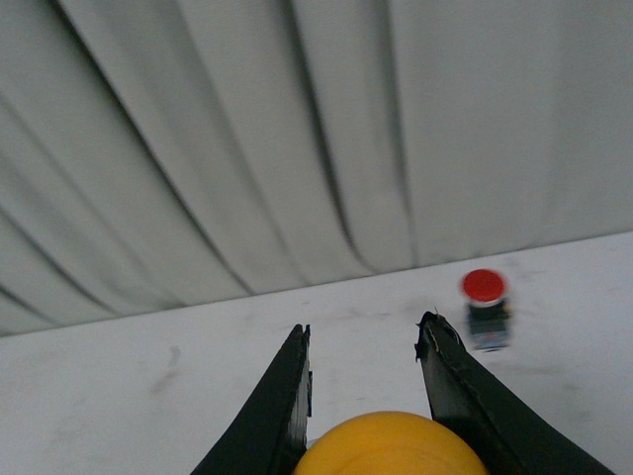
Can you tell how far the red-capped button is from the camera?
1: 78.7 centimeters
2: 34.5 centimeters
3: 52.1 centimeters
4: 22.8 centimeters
2
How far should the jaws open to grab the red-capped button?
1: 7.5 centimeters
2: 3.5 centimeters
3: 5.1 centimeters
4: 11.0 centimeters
2
